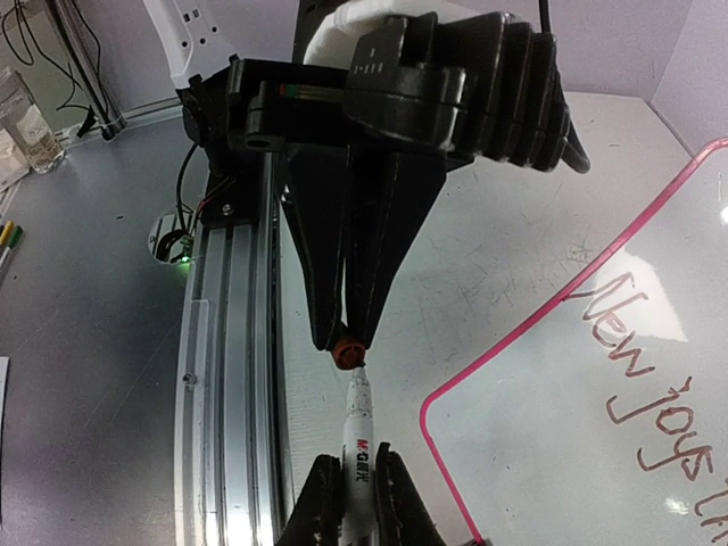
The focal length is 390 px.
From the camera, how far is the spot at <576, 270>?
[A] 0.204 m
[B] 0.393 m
[B]
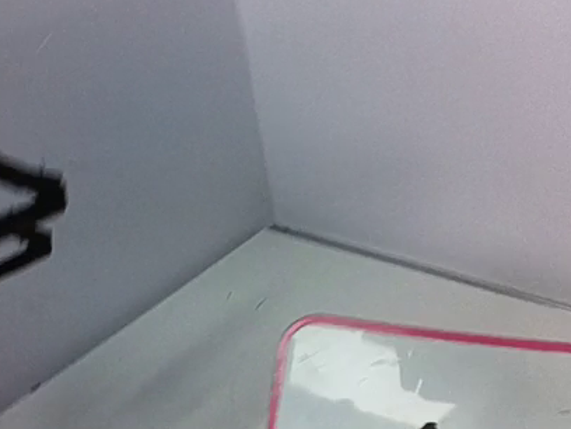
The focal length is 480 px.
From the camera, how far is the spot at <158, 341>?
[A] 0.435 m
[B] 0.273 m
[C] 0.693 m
[C]
